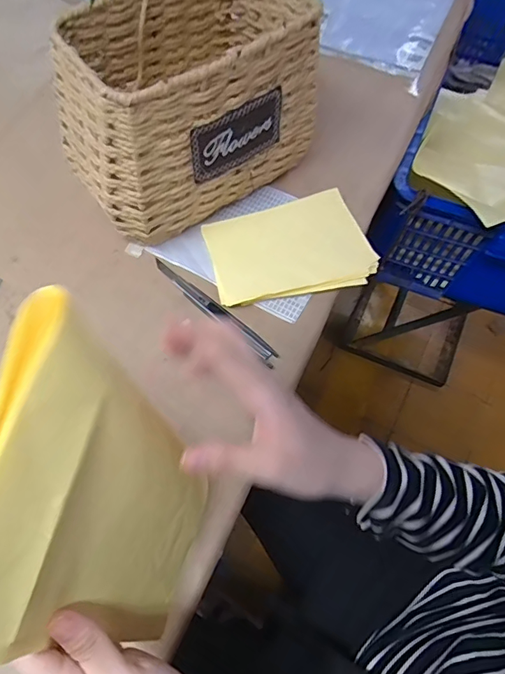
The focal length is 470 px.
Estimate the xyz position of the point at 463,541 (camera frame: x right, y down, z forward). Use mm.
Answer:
(156, 154, 349)

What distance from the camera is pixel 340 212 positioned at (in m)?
0.575

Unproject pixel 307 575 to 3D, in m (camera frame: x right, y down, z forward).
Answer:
(0.063, 0.277, 0.520)

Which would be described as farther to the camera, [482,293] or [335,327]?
[335,327]

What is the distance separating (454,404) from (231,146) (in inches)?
42.34

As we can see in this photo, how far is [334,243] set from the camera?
21.80 inches

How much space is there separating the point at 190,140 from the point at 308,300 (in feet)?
0.643

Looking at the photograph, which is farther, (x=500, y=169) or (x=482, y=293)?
(x=500, y=169)

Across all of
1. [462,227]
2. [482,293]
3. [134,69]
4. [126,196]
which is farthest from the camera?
[482,293]

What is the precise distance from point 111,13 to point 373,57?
1.343 ft

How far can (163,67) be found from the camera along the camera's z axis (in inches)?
21.68

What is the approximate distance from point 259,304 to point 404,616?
34.4cm

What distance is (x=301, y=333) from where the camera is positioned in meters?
0.506

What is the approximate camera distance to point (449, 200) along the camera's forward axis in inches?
27.04

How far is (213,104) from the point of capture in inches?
17.13

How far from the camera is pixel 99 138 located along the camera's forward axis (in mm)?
425

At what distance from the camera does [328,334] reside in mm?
1447

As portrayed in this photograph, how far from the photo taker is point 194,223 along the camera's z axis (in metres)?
0.546

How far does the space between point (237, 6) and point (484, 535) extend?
567 millimetres

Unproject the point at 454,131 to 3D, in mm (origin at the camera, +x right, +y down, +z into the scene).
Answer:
(349, -354, 910)

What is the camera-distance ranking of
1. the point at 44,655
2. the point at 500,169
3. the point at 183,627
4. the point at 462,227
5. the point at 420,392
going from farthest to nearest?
the point at 420,392 → the point at 500,169 → the point at 462,227 → the point at 183,627 → the point at 44,655

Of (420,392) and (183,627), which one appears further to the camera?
(420,392)

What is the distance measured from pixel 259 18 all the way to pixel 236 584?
100.4 cm
